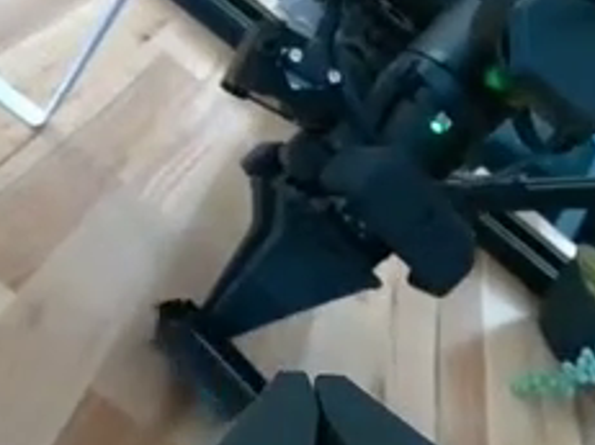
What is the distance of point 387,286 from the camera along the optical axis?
55.2cm

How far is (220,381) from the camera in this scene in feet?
1.181

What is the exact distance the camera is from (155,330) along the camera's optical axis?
0.371 meters

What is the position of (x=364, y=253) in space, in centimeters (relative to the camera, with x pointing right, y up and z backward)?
(2.8, -1.4, -36.0)

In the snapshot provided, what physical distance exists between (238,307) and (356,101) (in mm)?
103

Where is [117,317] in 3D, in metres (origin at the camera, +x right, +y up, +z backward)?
(-0.079, -0.042, -0.361)

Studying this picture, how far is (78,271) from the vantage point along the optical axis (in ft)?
1.201

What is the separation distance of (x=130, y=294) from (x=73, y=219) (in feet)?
0.151

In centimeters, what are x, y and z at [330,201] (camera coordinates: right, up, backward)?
(1.3, 0.8, -35.4)

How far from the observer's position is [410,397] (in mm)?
475

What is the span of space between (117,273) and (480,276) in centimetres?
36.4

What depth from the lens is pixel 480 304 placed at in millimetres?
629

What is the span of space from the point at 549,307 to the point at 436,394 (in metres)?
0.209

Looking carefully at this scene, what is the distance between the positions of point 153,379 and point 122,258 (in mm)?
70

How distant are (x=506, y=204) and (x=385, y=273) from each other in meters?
0.185

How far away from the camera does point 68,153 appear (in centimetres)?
42.4

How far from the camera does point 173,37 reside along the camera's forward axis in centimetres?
60.9

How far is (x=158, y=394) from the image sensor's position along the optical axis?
345mm
